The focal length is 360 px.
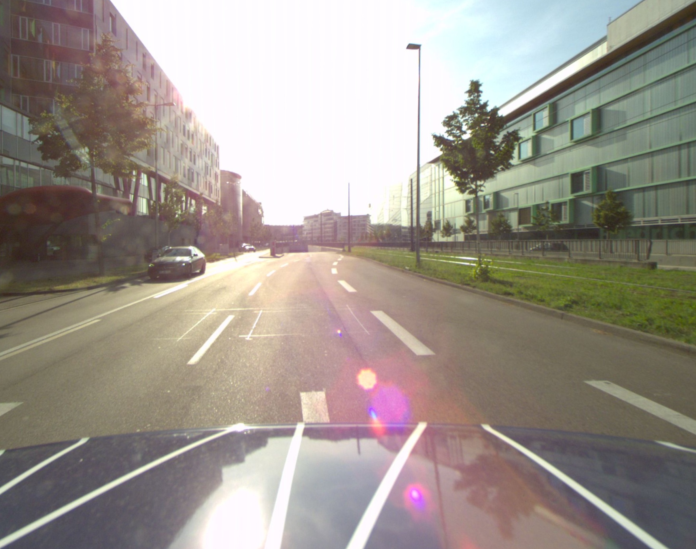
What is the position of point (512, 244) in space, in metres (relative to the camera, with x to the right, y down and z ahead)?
(11.65, -2.31, 28.00)

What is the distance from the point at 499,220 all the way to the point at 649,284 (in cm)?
4982

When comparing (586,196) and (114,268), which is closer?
(114,268)

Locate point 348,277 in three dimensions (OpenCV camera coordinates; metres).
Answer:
(-0.09, 0.07, 15.83)

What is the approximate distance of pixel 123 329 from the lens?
6.84 m

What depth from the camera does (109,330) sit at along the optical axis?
674cm

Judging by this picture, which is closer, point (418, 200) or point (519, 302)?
point (519, 302)

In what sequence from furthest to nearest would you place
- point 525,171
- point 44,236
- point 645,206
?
point 525,171
point 645,206
point 44,236

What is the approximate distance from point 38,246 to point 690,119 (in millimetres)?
59701

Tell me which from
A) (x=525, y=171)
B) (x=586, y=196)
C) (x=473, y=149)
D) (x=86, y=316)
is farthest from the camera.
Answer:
(x=525, y=171)

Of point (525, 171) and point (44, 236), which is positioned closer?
point (44, 236)

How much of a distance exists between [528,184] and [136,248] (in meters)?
59.7

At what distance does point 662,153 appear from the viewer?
40823 mm

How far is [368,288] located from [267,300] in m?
3.72

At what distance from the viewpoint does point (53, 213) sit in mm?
24959

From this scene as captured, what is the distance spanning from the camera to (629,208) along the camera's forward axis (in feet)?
148

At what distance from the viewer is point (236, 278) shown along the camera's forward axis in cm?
1600

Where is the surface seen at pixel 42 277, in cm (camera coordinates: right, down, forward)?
(-1561, 22, 1647)

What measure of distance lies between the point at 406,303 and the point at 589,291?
5707 mm

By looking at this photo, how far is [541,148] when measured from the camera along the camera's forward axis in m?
58.3

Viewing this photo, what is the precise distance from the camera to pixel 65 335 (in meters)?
6.32

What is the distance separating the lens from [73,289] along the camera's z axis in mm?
11833

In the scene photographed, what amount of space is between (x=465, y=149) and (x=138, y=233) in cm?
4319
